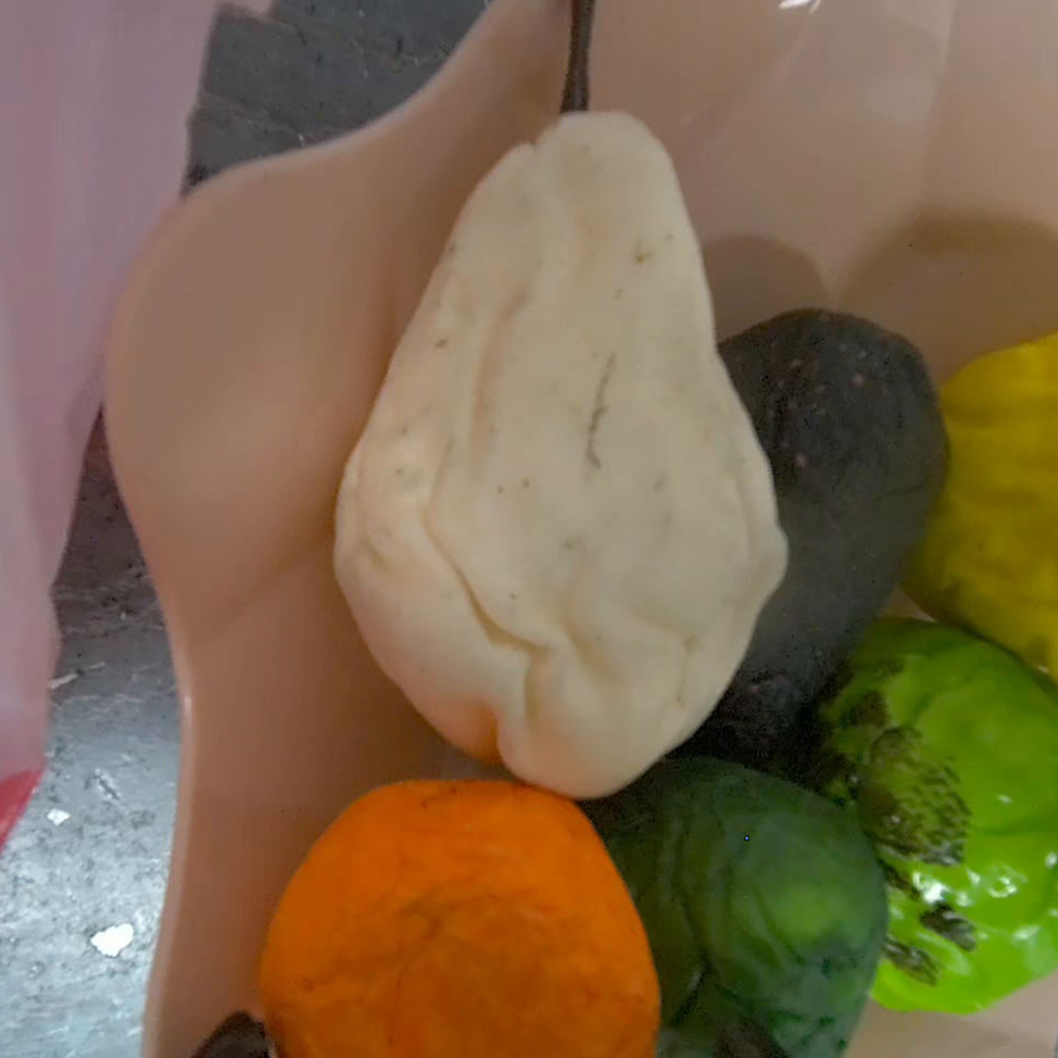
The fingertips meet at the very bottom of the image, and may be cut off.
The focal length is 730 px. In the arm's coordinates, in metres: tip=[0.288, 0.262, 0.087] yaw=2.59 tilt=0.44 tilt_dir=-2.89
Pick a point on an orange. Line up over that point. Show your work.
Orange: at (458, 1019)
Where the gripper would land: (490, 1049)
Offset right in the image ≈ -0.005 m
Offset up in the image ≈ 0.011 m
Image right, in the arm's axes = (cos(yaw), sin(yaw)) = (cos(2.59), sin(2.59)) = (-0.852, 0.524)
Image up, in the arm's axes = (-sin(yaw), cos(yaw)) = (-0.524, -0.852)
Move = offset right · image right + offset up · image up = -0.005 · (-0.852, 0.524) + 0.011 · (-0.524, -0.852) = (-0.002, -0.012) m
New position = tip + move = (0.288, 0.262) + (-0.002, -0.012) = (0.286, 0.250) m
Distance to move = √((-0.002)² + (-0.012)²) = 0.012 m
Lined up already (within 0.02 m)? 0.012 < 0.02, so yes
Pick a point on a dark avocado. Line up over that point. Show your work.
Dark avocado: at (842, 489)
Where the gripper would land: (490, 1049)
Offset right in the image ≈ 0.070 m
Offset up in the image ≈ 0.068 m
Image right, in the arm's axes = (cos(yaw), sin(yaw)) = (cos(2.59), sin(2.59)) = (-0.852, 0.524)
Image up, in the arm's axes = (-sin(yaw), cos(yaw)) = (-0.524, -0.852)
Move = offset right · image right + offset up · image up = 0.070 · (-0.852, 0.524) + 0.068 · (-0.524, -0.852) = (-0.095, -0.021) m
New position = tip + move = (0.288, 0.262) + (-0.095, -0.021) = (0.193, 0.241) m
Distance to move = √((-0.095)² + (-0.021)²) = 0.097 m
Lined up already (within 0.02 m)? 0.097 ≥ 0.02, so no
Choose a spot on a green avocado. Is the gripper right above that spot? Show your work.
Green avocado: at (752, 918)
Where the gripper would land: (490, 1049)
Offset right in the image ≈ 0.040 m
Offset up in the image ≈ 0.010 m
Image right, in the arm's axes = (cos(yaw), sin(yaw)) = (cos(2.59), sin(2.59)) = (-0.852, 0.524)
Image up, in the arm's axes = (-sin(yaw), cos(yaw)) = (-0.524, -0.852)
Move = offset right · image right + offset up · image up = 0.040 · (-0.852, 0.524) + 0.010 · (-0.524, -0.852) = (-0.039, 0.012) m
New position = tip + move = (0.288, 0.262) + (-0.039, 0.012) = (0.249, 0.274) m
Distance to move = √((-0.039)² + 0.012²) = 0.041 m
Lined up (within 0.02 m)? 0.041 ≥ 0.02, so no
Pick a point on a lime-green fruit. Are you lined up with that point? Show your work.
Lime-green fruit: at (978, 815)
Where the gripper would land: (490, 1049)
Offset right in the image ≈ 0.090 m
Offset up in the image ≈ 0.016 m
Image right, in the arm's axes = (cos(yaw), sin(yaw)) = (cos(2.59), sin(2.59)) = (-0.852, 0.524)
Image up, in the arm's axes = (-sin(yaw), cos(yaw)) = (-0.524, -0.852)
Move = offset right · image right + offset up · image up = 0.090 · (-0.852, 0.524) + 0.016 · (-0.524, -0.852) = (-0.085, 0.034) m
New position = tip + move = (0.288, 0.262) + (-0.085, 0.034) = (0.203, 0.296) m
Distance to move = √((-0.085)² + 0.034²) = 0.092 m
Lined up (within 0.02 m)? 0.092 ≥ 0.02, so no
